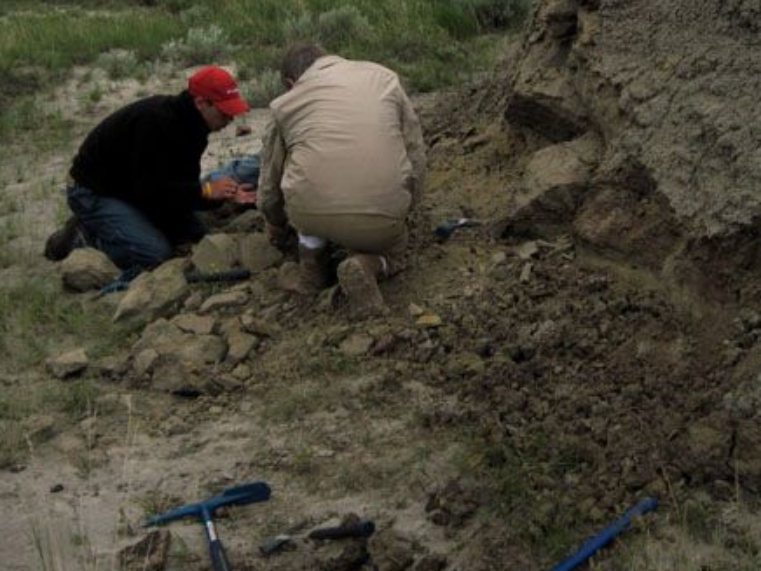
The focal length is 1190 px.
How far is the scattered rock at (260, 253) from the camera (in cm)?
585.2
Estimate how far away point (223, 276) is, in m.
5.773
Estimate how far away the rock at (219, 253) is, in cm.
591.8
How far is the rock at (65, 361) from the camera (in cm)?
506.2
